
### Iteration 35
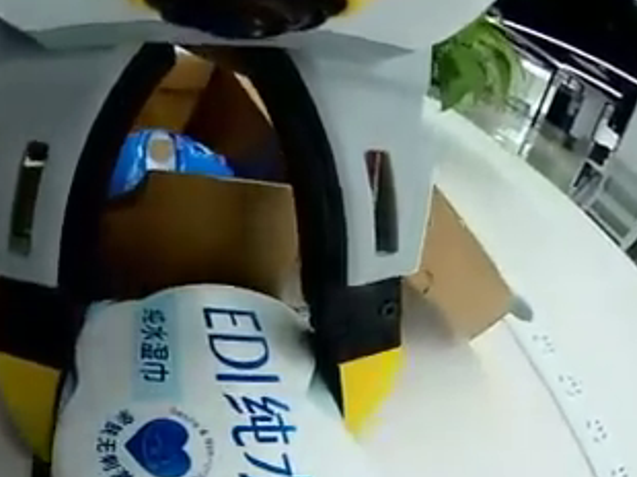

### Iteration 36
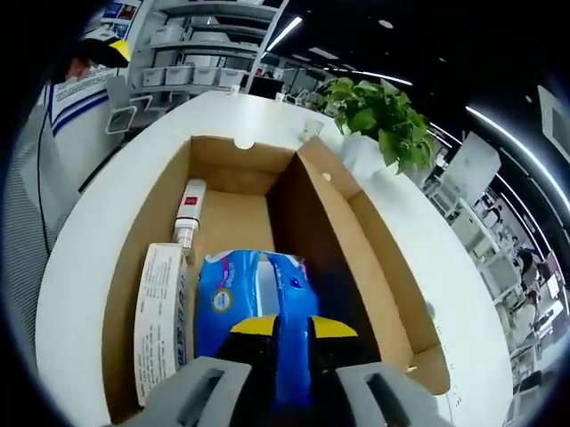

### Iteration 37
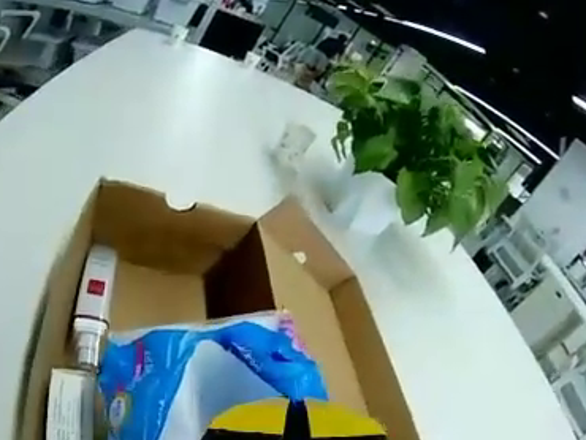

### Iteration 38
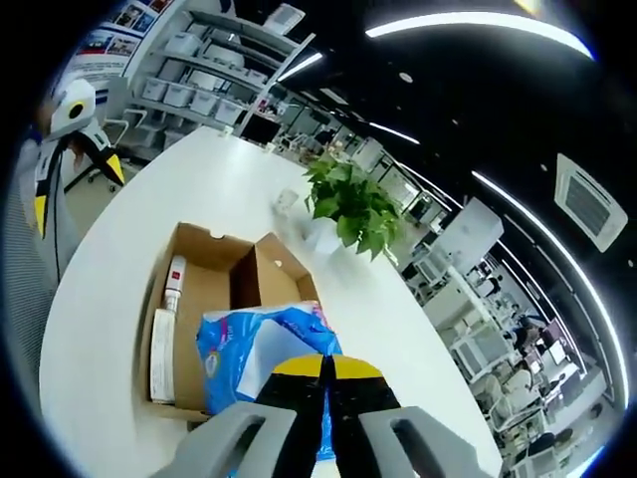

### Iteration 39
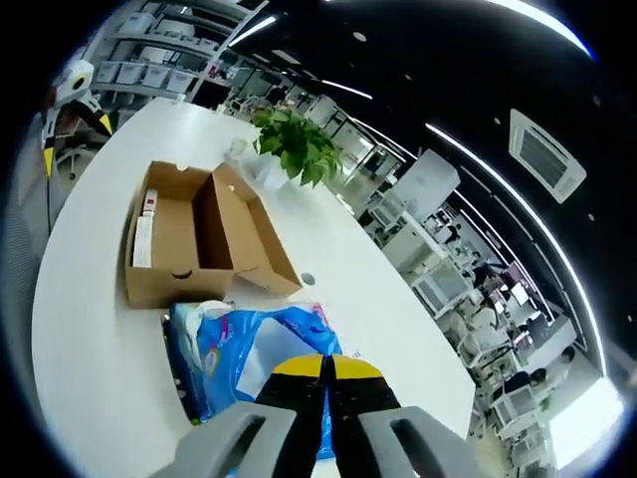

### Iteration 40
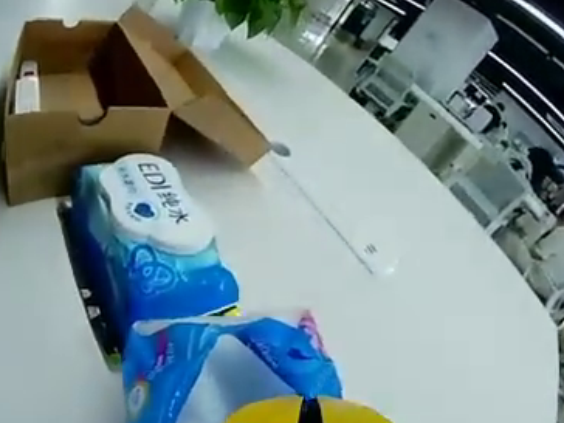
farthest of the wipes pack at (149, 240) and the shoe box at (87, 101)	The shoe box
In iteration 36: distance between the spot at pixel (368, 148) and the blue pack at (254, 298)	50.4 centimeters
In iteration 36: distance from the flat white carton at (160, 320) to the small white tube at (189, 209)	13.9 centimeters
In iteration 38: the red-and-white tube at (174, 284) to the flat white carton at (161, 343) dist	12.3 centimeters
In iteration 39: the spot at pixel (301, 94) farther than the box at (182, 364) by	490.6 centimeters
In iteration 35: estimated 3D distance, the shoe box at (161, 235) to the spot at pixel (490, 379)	21.6 centimeters
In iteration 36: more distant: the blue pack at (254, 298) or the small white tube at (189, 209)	The small white tube
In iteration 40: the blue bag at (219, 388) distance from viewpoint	11.5 centimeters
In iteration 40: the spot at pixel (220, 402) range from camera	11.2 centimeters
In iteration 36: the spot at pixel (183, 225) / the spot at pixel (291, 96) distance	535.5 centimeters
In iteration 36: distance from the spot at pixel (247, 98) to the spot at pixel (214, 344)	134.7 centimeters
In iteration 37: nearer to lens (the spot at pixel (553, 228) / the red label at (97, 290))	The red label at (97, 290)
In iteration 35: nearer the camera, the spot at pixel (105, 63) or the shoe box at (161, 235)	The spot at pixel (105, 63)
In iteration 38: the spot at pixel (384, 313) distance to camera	66.2 centimeters
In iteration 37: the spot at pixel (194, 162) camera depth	52.3 centimeters
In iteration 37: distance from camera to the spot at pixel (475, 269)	89.4 centimeters
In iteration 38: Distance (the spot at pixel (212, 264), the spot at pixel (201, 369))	20.7 centimeters
